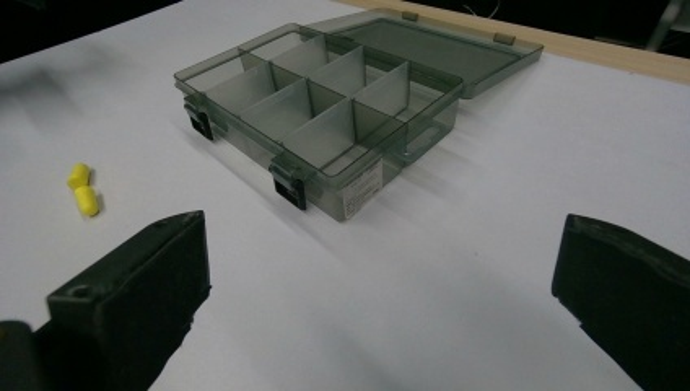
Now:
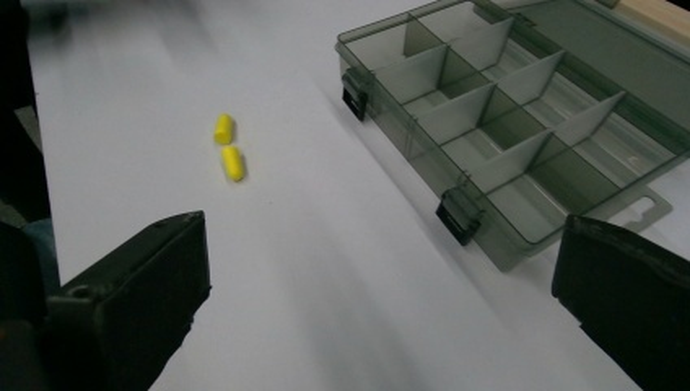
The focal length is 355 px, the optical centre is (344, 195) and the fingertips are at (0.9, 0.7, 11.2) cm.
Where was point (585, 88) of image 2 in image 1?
[387, 70]
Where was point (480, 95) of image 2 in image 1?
[298, 90]
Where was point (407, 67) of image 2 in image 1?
[237, 85]
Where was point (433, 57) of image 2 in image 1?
[260, 74]
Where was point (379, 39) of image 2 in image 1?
[219, 73]
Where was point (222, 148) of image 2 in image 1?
[75, 191]
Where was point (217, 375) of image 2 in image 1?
out of view
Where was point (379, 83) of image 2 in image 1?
[210, 100]
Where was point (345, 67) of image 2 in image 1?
[185, 97]
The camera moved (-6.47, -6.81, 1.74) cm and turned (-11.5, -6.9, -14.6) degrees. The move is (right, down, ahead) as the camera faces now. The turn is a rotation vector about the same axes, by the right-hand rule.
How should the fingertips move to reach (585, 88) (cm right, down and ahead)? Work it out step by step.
Same point in image 1: (387, 70)
Lens distortion: small
With the camera's turn undone = (387, 70) rotated by (11.5, 6.9, 14.6) degrees = (481, 1)
Parallax in x = 481 - 585 = -104 px
Pixels from centre = 481 - 344 = 137 px
Depth = (focal length * move right - pixels from centre * move ahead) / parallax = (355 * (-6.47) - 137 * 1.74) / (-104) = (-2296.85 - 238.38) / (-104) = -2535.23 / (-104) = 24.4 cm
Right of the camera = (x - centre x) * depth / focal length = (585 - 344) * 24.4 / 355 = 16.6 cm
Down from the camera = (y - centre y) * depth / focal length = (88 - 195) * 24.4 / 355 = -7.4 cm
From the fingertips = (right, down, depth) - fingertips = (16.6, -7.4, 24.4) - (0.9, 0.7, 11.2) = (15.7, -8.1, 13.2) cm
Between the fingers? no
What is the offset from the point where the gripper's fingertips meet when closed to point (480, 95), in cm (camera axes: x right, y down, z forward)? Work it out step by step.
Same point in image 1: (298, 90)
Lens distortion: small
With the camera's turn undone = (298, 90) rotated by (11.5, 6.9, 14.6) degrees = (378, 4)
Parallax in x = 378 - 480 = -102 px
Pixels from centre = 378 - 344 = 34 px
Depth = (focal length * move right - pixels from centre * move ahead) / parallax = (355 * (-6.47) - 34 * 1.74) / (-102) = (-2296.85 - 59.16) / (-102) = -2356.01 / (-102) = 23.1 cm
Right of the camera = (x - centre x) * depth / focal length = (480 - 344) * 23.1 / 355 = 8.8 cm
Down from the camera = (y - centre y) * depth / focal length = (95 - 195) * 23.1 / 355 = -6.5 cm
From the fingertips = (right, down, depth) - fingertips = (8.8, -6.5, 23.1) - (0.9, 0.7, 11.2) = (7.9, -7.2, 11.9) cm
Between the fingers? no
